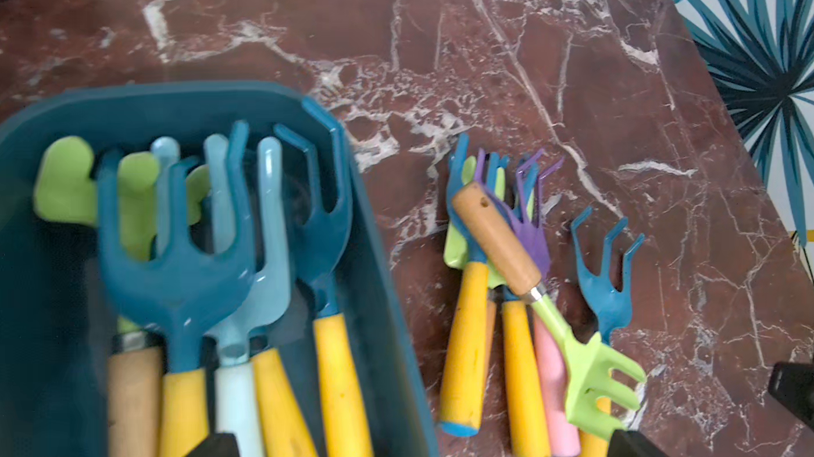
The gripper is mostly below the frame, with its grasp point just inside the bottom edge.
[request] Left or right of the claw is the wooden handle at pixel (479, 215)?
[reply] Looks like right.
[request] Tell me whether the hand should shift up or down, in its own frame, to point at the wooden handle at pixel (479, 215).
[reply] Move down.
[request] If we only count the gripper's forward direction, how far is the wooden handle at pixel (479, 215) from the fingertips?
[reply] 172 mm in the pointing direction.
